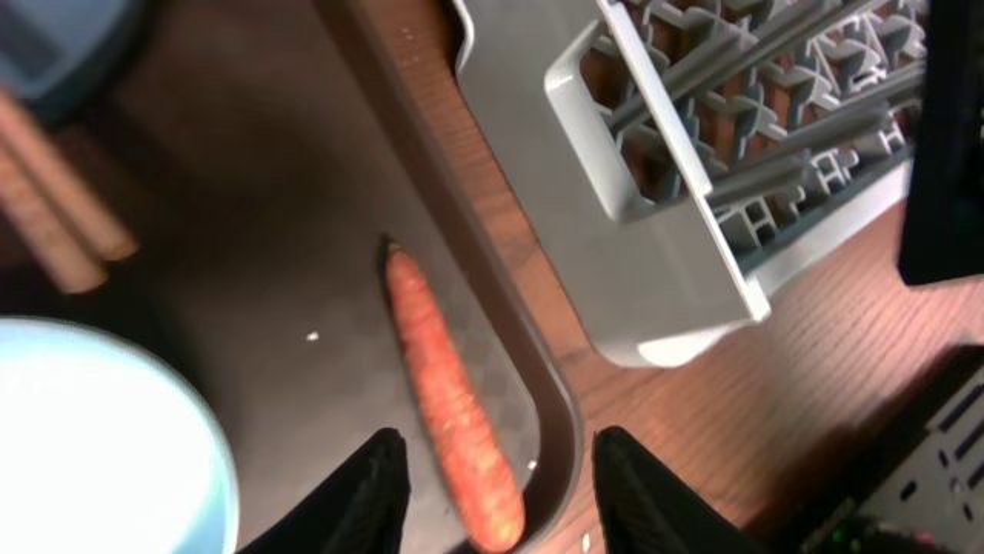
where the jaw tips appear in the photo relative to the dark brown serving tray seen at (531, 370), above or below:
below
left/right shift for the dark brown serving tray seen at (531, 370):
right 0.017 metres
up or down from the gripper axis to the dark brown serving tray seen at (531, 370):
down
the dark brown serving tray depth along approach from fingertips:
0.115 metres
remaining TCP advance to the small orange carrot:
0.084 metres
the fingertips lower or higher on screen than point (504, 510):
higher
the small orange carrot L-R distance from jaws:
left 0.017 metres
